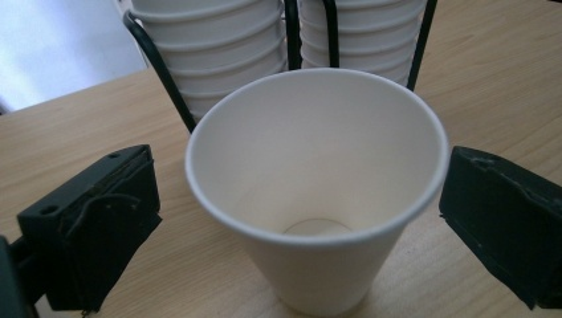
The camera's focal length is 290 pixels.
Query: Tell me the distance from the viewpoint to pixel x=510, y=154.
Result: 22.1 cm
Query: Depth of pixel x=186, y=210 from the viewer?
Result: 22.3 cm
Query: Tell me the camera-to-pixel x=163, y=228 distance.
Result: 21.4 cm
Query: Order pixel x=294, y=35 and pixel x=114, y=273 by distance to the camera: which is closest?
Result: pixel x=114, y=273
